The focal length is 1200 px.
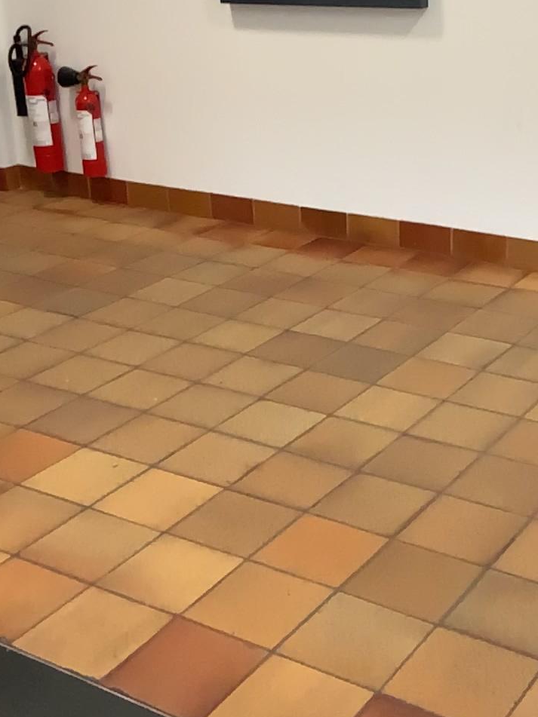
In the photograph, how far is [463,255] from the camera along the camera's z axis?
15.5ft

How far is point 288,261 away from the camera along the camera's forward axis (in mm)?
4781

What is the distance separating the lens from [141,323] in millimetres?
4263

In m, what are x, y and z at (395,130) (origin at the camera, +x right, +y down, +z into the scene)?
(0.51, -0.92, 4.80)

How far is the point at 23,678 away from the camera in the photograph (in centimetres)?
246

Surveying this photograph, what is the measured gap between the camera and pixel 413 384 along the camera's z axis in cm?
369

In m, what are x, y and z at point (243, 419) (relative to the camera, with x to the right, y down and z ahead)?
(-0.07, 0.18, 3.54)

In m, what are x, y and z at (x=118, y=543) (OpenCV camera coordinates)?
(-0.36, 0.44, 2.92)

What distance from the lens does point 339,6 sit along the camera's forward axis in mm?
4730

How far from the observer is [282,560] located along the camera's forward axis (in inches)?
111

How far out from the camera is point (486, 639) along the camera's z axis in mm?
2487

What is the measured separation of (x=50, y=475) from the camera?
3259 millimetres
